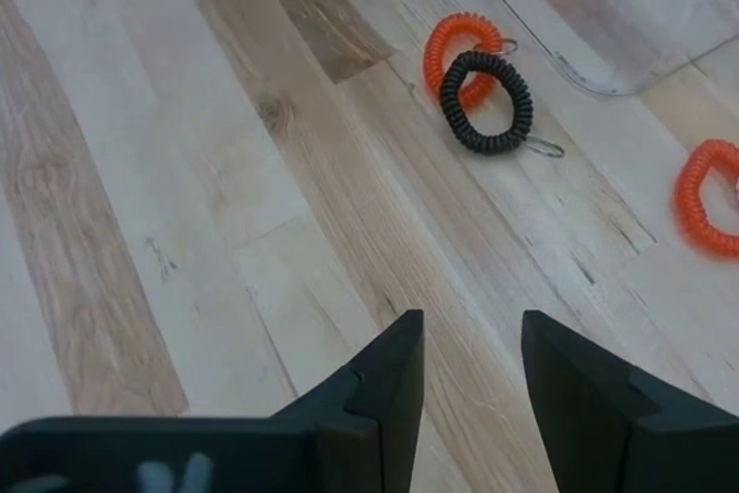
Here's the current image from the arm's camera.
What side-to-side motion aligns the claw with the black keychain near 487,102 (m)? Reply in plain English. Centering the tool tip on the black keychain near 487,102 calls for a sideways translation of 0.019 meters to the right.
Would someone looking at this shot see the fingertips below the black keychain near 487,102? Yes.
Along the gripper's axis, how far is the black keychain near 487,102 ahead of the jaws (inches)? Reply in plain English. Only counting the approach direction, the black keychain near 487,102 is forward of the fingertip plane by 6.0 inches.
